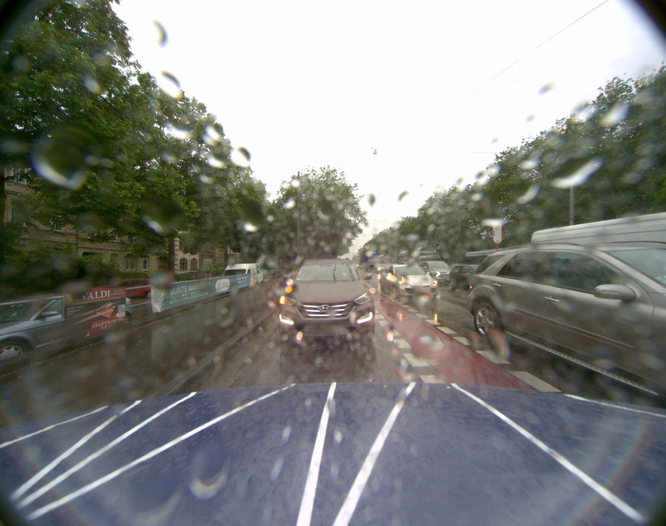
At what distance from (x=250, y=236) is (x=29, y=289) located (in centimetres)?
1757

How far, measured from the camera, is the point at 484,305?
4.41 metres

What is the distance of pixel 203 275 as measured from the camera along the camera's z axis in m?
39.2

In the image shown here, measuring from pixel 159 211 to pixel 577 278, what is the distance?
13520mm

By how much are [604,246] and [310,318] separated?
673cm

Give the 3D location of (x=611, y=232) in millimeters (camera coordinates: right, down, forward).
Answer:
(6087, -735, 5132)

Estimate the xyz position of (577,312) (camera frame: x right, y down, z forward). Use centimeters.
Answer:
(287, 55, 276)

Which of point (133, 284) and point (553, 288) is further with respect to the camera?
point (133, 284)

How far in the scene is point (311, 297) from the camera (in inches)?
173

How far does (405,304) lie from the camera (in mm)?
9299

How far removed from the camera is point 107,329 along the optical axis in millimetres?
4715

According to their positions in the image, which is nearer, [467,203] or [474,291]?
[474,291]

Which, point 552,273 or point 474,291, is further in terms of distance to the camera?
point 474,291

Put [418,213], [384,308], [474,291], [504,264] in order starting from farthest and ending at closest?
[418,213] > [384,308] > [474,291] > [504,264]

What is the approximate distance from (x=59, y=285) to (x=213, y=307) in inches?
656

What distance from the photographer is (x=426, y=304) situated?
900cm

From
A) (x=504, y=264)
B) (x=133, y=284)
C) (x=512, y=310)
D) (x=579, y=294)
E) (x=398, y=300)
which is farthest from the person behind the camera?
(x=133, y=284)

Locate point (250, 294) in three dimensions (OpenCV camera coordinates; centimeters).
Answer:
(-409, 143, 1144)

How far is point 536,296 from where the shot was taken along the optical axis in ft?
11.2

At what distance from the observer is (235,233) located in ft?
102

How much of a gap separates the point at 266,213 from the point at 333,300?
3522 cm

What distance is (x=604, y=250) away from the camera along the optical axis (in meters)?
5.25

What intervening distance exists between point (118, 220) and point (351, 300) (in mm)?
10220
